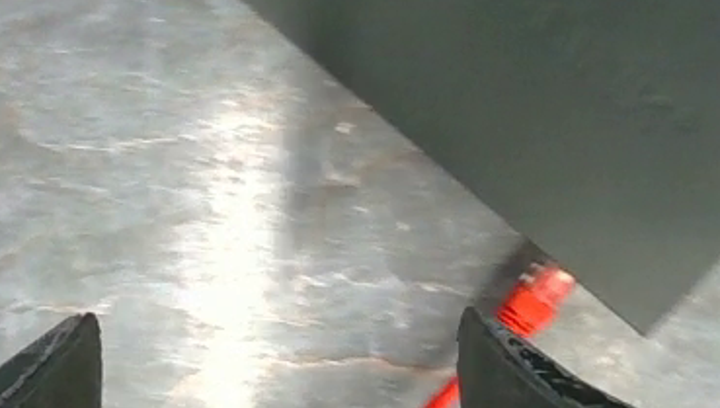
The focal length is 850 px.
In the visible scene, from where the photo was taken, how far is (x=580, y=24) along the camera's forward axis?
0.241m

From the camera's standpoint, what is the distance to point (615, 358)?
28.1 centimetres

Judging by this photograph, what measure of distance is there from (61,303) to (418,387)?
0.410 feet

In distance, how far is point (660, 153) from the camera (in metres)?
0.246

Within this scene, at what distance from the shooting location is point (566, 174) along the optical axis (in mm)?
247

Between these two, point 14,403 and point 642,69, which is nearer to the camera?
point 14,403

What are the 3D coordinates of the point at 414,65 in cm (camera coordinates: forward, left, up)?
(24.3, -1.5, 3.9)

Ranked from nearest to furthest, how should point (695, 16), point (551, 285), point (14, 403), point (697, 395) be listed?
point (14, 403), point (695, 16), point (551, 285), point (697, 395)

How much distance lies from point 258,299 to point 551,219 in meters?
0.098

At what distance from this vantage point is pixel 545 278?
0.262 m

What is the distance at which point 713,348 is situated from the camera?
28.0 centimetres

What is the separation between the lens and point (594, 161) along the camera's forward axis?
246 mm

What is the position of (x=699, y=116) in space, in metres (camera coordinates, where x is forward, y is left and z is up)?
(0.244, -0.094, 0.024)

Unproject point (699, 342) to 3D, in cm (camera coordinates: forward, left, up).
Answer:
(27.9, -10.9, -4.5)

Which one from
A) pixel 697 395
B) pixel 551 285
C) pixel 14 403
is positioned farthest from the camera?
pixel 697 395

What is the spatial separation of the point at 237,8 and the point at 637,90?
0.400ft

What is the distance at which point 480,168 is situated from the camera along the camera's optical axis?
0.813 ft

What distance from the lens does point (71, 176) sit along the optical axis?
27.6 cm

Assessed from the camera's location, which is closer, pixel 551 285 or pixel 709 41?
pixel 709 41

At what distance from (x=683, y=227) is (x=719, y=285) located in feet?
0.132

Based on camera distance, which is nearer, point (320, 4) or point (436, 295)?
point (320, 4)

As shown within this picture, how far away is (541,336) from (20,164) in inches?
7.16

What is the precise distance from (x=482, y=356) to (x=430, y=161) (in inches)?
5.74
